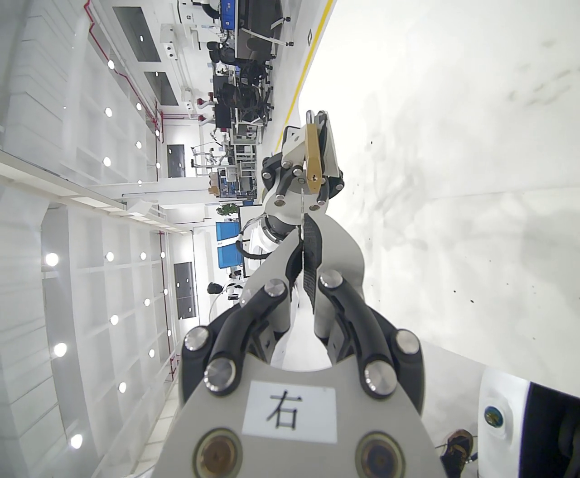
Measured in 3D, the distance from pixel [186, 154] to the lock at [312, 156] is 7.16 metres.
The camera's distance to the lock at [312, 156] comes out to 0.16 metres.
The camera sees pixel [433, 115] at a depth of 0.23 metres.
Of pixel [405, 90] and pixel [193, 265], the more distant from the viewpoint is pixel [193, 265].
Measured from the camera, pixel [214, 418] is 0.05 metres away.
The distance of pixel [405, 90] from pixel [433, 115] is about 0.06 metres.
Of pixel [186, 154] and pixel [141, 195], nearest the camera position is pixel [141, 195].
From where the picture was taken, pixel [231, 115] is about 4.37 metres away.
